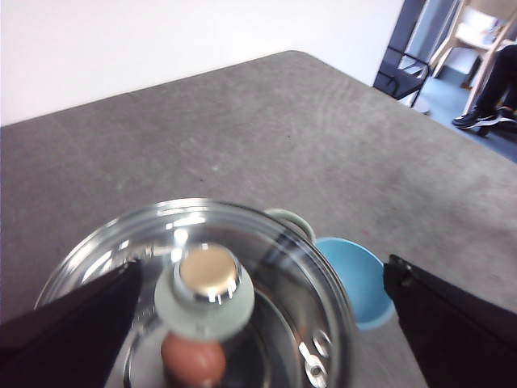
The lid at (208, 250) sits 26.2 cm from the camera.
The egg lies roughly 22.0 cm from the fingertips.
The left-right offset of the lid at (208, 250) with respect to the end effector is 4.0 cm to the left.
